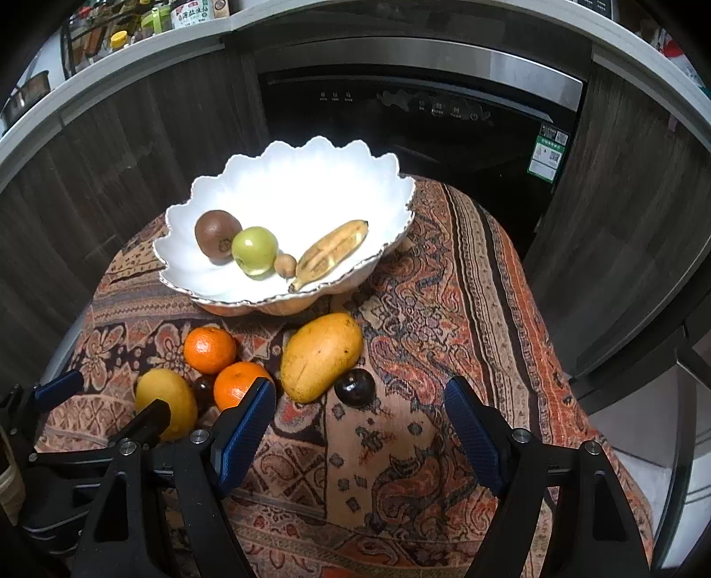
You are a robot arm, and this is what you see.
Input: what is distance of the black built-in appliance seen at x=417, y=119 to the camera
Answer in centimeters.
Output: approx. 35.8 cm
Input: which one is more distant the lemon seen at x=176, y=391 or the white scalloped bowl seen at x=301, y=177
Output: the white scalloped bowl
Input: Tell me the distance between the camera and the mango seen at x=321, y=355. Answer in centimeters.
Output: approx. 19.1 cm
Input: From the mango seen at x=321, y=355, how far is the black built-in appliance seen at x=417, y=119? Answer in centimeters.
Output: approx. 39.0 cm
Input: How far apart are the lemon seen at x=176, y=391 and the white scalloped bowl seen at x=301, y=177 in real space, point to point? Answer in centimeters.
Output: approx. 30.3 cm
